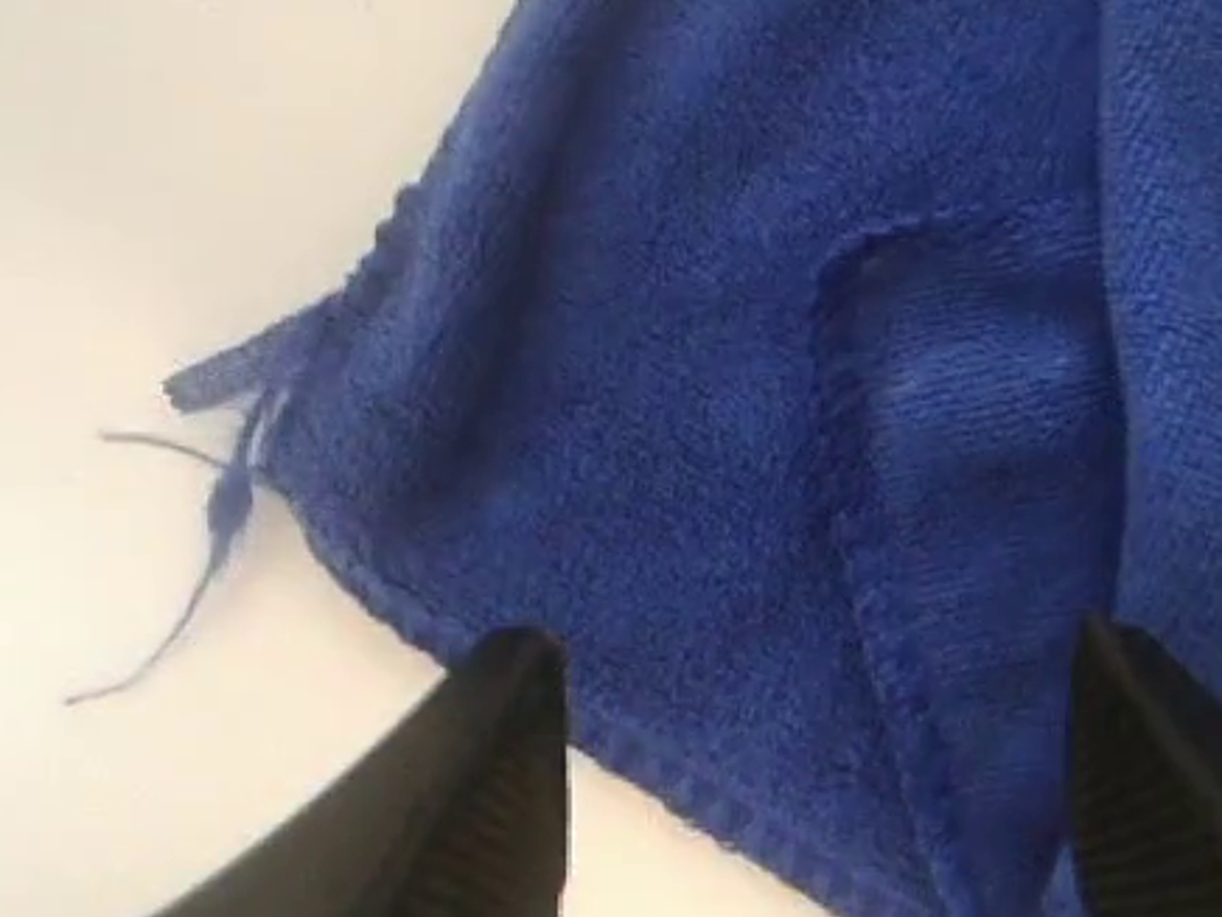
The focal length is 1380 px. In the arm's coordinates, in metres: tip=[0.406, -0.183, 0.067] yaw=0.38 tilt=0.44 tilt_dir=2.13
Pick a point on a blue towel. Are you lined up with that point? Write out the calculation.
Blue towel: at (1004, 194)
Spot straight below the gripper: (839, 660)
Offset right in the picture ≈ 0.020 m
Offset up in the picture ≈ 0.055 m
Picture right, in the arm's axes = (cos(yaw), sin(yaw)) = (cos(0.38), sin(0.38)) = (0.929, 0.371)
Picture up, in the arm's axes = (-sin(yaw), cos(yaw)) = (-0.371, 0.929)
Move = offset right × picture right + offset up × picture up = 0.020 × (0.929, 0.371) + 0.055 × (-0.371, 0.929) = (-0.002, 0.059) m
New position = tip + move = (0.406, -0.183) + (-0.002, 0.059) = (0.404, -0.124) m
Length of the move = √((-0.002)² + 0.059²) = 0.059 m
Lined up (within 0.02 m)? 0.059 ≥ 0.02, so no
